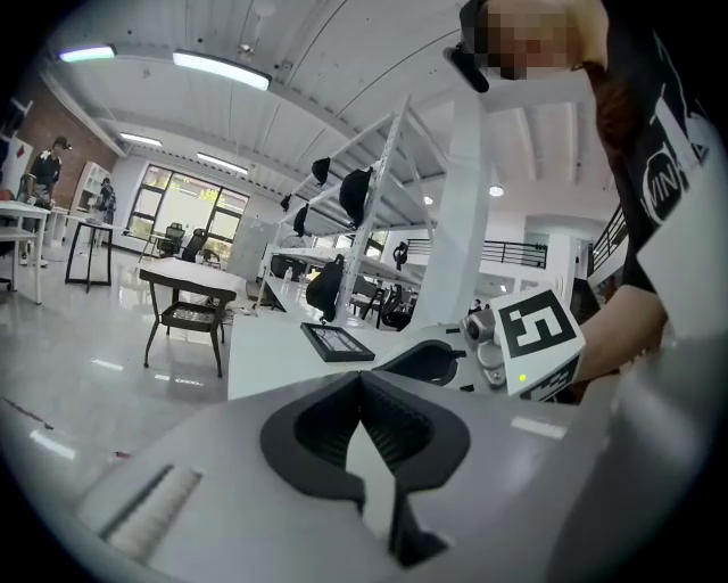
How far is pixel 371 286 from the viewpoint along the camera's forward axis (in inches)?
67.56

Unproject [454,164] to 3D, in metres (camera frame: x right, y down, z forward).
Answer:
(0.594, -0.767, 0.853)

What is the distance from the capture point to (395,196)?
0.917 meters

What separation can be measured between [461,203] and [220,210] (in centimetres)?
496.8

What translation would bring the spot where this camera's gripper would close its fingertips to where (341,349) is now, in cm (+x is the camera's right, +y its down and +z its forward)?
(-4.2, 6.8, 21.6)

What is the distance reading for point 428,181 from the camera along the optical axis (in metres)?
1.184

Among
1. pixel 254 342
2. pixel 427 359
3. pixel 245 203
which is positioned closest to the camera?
pixel 427 359

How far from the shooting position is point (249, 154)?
252.8 cm

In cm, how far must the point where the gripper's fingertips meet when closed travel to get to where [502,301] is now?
14.3

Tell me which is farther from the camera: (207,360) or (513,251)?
(513,251)

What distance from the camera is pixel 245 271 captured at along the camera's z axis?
398.8cm

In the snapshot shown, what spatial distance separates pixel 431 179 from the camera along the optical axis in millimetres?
1144

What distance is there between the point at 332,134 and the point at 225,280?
2488mm

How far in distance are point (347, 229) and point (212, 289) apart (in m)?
1.351

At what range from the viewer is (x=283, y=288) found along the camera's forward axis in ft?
5.240

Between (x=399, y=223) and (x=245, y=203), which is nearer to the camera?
(x=399, y=223)

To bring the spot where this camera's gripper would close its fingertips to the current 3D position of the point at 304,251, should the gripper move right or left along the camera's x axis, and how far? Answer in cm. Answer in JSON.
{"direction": "left", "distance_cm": 36.1}

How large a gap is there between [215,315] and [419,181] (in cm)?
145.9

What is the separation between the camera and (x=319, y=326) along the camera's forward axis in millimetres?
426

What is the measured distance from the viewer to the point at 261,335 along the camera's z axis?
0.291 meters

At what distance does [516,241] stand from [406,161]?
19.633ft

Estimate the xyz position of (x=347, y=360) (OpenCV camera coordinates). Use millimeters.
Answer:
(-21, 134, 302)

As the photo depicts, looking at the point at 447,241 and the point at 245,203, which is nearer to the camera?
the point at 447,241

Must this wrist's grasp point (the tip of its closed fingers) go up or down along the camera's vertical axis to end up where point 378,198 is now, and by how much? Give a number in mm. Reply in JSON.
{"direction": "up", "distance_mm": 415}

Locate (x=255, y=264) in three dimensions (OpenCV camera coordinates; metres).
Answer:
(-2.726, -0.604, 4.118)

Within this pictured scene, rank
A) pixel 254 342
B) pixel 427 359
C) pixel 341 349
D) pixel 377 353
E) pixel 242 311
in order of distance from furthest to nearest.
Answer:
pixel 242 311 > pixel 377 353 > pixel 341 349 > pixel 254 342 > pixel 427 359

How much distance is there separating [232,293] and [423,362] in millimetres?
1101
